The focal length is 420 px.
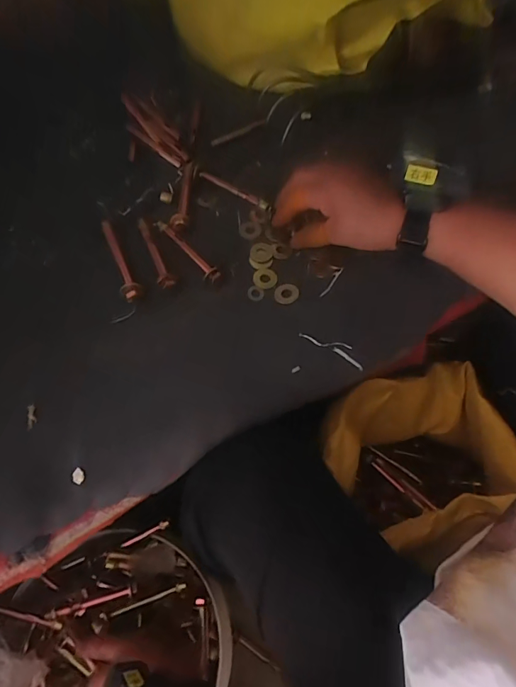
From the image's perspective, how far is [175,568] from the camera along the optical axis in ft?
1.690

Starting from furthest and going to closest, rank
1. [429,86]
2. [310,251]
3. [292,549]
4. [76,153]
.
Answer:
[429,86], [76,153], [310,251], [292,549]

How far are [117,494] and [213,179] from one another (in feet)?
1.121

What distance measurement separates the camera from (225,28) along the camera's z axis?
2.056ft

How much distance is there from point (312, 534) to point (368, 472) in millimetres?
202

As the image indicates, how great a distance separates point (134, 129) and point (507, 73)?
1.702 ft

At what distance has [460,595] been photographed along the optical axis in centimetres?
28.4

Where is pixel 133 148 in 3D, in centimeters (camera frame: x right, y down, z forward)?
(-15.0, -23.6, 50.8)

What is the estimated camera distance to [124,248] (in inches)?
17.00

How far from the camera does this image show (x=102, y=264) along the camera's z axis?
43.1cm

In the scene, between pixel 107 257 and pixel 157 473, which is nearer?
pixel 157 473

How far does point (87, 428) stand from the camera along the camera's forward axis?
354 mm

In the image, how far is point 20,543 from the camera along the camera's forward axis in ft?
1.050

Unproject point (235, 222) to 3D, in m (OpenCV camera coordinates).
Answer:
(-0.024, -0.131, 0.455)

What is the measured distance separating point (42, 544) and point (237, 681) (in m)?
0.510

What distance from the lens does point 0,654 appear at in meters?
0.409

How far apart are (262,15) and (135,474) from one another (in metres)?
0.556

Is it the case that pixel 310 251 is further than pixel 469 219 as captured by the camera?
Yes

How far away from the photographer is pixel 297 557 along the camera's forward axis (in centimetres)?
38.2

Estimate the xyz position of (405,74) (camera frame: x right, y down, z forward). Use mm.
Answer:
(184, -337, 525)

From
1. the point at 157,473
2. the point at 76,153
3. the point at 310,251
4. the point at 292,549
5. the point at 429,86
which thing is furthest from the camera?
the point at 429,86

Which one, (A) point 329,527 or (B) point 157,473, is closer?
(B) point 157,473

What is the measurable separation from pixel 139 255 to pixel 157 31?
16.80 inches
